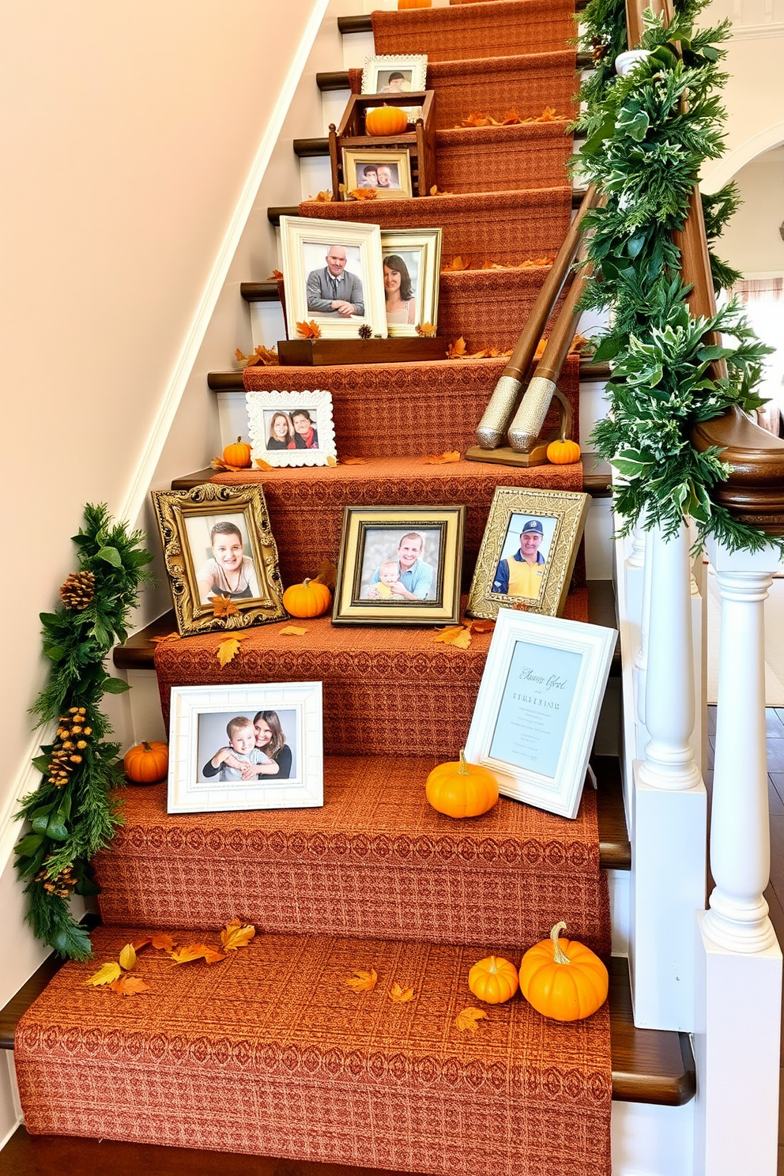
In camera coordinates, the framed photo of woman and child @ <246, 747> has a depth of 1.97 m.
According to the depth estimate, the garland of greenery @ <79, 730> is 1.92 m from the camera.
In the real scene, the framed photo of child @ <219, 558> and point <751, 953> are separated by 1.08 m, point to point.
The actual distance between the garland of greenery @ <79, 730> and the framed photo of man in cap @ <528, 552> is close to 0.74 m.
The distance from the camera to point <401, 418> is 2.43 m.
